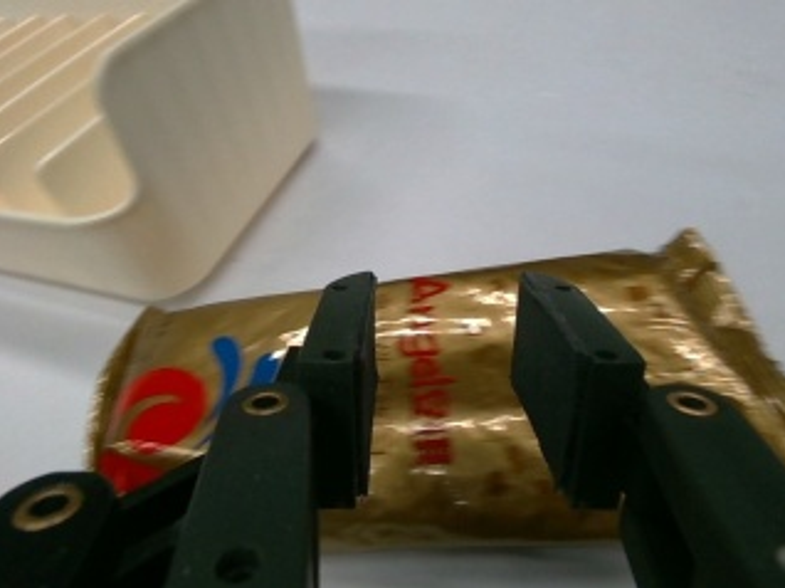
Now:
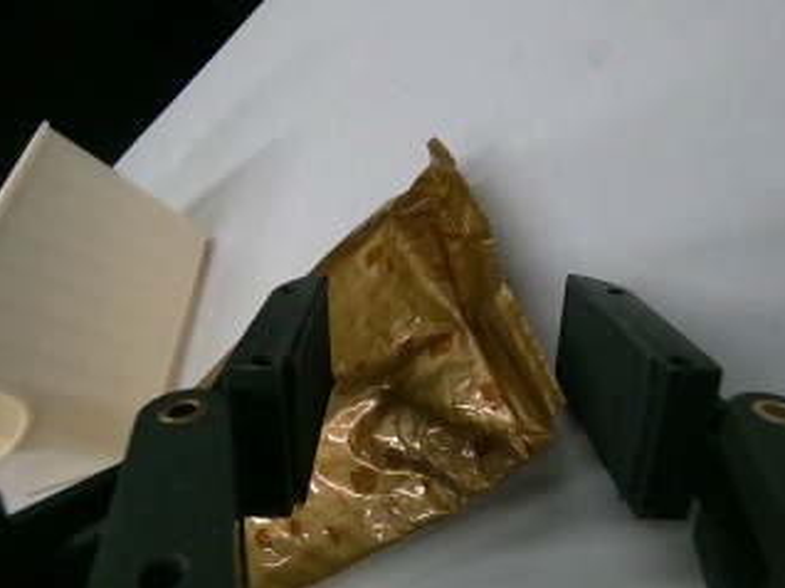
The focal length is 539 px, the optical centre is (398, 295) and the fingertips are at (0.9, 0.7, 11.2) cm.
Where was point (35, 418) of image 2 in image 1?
[133, 206]
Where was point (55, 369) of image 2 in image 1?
[169, 162]
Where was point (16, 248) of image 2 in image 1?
[211, 27]
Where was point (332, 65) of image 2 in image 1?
[515, 78]
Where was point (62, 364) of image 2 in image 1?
[176, 162]
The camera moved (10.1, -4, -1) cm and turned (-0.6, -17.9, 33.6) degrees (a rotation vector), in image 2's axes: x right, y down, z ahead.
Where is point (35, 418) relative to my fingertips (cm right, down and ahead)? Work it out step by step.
Match in image 1: (133, 206)
Lens distortion: small
With the camera's turn undone = (133, 206) rotated by (0.6, 17.9, -33.6) degrees = (306, 310)
Parallax in x = 306 − 35 = 271 px
Pixels from centre = 306 − 398 = -92 px
Depth = (focal length × move right − pixels from centre × move ahead) ÷ parallax = (539 × 10.1 − (-92) × (-1)) ÷ 271 = (5443.9 − 92) ÷ 271 = 5351.9 ÷ 271 = 19.7 cm
Right of the camera = (x − centre x) × depth ÷ focal length = (35 − 398) × 19.7 ÷ 539 = -13.3 cm
Down from the camera = (y − centre y) × depth ÷ focal length = (418 − 295) × 19.7 ÷ 539 = 4.5 cm
From the fingertips = (right, down, depth) − fingertips = (-13.3, 4.5, 19.7) − (0.9, 0.7, 11.2) = (-14.2, 3.8, 8.5) cm
Between the fingers? no
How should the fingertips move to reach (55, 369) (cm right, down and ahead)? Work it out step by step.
Match in image 1: (169, 162)
Lens distortion: small
With the camera's turn undone = (169, 162) rotated by (0.6, 17.9, -33.6) degrees = (308, 259)
Parallax in x = 308 − 55 = 253 px
Pixels from centre = 308 − 398 = -90 px
Depth = (focal length × move right − pixels from centre × move ahead) ÷ parallax = (539 × 10.1 − (-90) × (-1)) ÷ 253 = (5443.9 − 90) ÷ 253 = 5353.9 ÷ 253 = 21.2 cm
Right of the camera ≈ -13.7 cm
Down from the camera ≈ 2.9 cm
From the fingertips = (right, down, depth) − fingertips = (-13.7, 2.9, 21.2) − (0.9, 0.7, 11.2) = (-14.6, 2.2, 10.0) cm
Between the fingers? no
